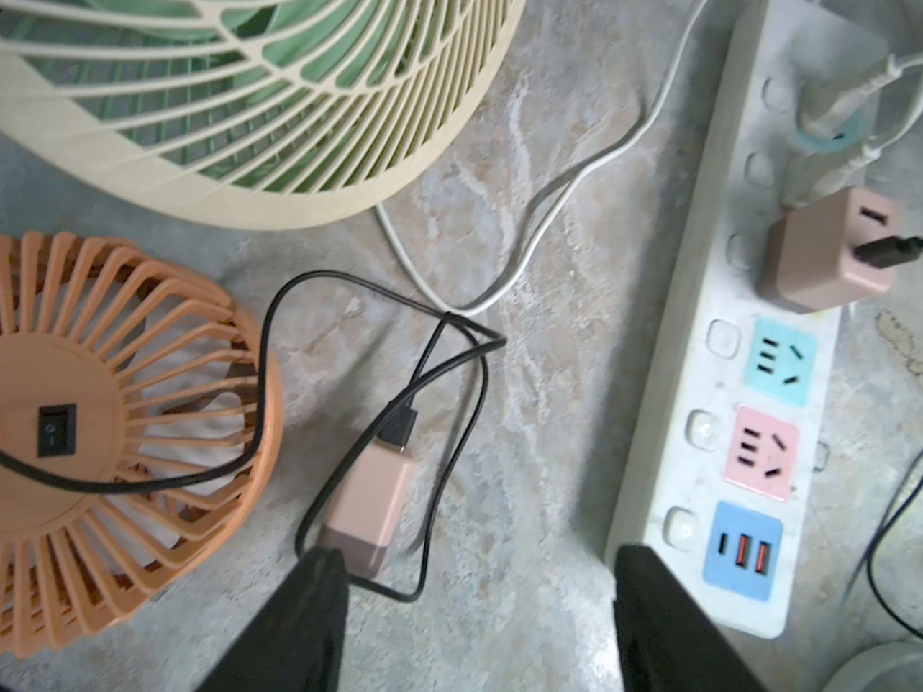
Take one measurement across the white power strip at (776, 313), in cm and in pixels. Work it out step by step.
True size ≈ 8.1 cm
Edges: (669, 291), (837, 326)
Apparent size = √((837 - 669)² + (326 - 291)²) = 172 px
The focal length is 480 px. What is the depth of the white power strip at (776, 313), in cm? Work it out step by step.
Distance = focal length × true size / apparent size = 480 × 8.1 / 172 = 22.6 cm
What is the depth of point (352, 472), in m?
0.185
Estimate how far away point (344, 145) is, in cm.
17.1
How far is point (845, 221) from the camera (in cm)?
19.5
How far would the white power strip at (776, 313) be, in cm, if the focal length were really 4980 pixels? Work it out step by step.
Distance = focal length × true size / apparent size = 4980 × 8.1 / 172 = 234.5 cm
